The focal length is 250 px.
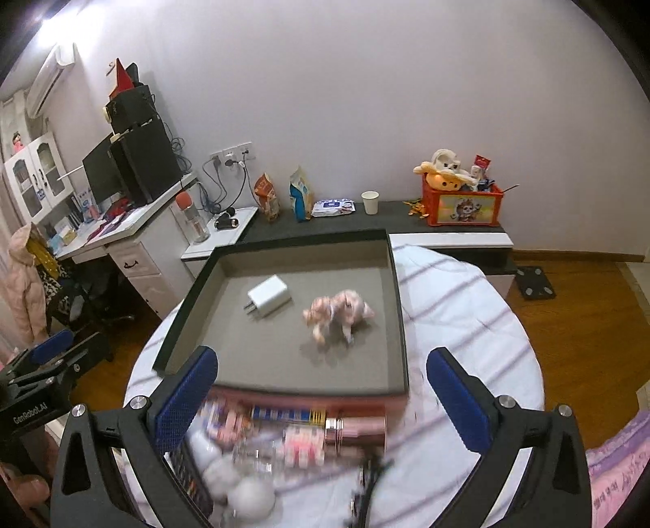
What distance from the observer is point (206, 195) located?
124.6 centimetres

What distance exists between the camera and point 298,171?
1056mm

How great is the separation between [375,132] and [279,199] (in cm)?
58.6

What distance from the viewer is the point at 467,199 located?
0.826m

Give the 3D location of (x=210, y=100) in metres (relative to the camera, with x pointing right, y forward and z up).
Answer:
(-0.522, 0.886, 0.848)

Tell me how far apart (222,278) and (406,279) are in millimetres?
298

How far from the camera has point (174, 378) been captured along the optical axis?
0.078 metres

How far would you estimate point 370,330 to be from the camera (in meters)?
0.293

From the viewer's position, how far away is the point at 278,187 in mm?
1192

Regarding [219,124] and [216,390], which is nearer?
[216,390]

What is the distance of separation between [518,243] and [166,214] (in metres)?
1.913

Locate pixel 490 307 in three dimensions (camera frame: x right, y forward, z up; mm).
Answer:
(224, 273, -37)

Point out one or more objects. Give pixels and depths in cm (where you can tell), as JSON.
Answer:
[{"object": "pink metal cylinder", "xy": [356, 431], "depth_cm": 17.9}, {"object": "charger", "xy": [269, 300], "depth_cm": 33.1}, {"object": "tray", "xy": [395, 308]}, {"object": "soft toy", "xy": [339, 310], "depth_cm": 27.1}]

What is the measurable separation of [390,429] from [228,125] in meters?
1.278

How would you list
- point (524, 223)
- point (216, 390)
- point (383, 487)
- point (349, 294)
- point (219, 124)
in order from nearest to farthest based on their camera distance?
point (383, 487) < point (216, 390) < point (349, 294) < point (219, 124) < point (524, 223)

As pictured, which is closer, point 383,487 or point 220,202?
point 383,487

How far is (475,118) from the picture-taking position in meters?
0.777

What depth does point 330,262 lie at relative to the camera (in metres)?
0.386
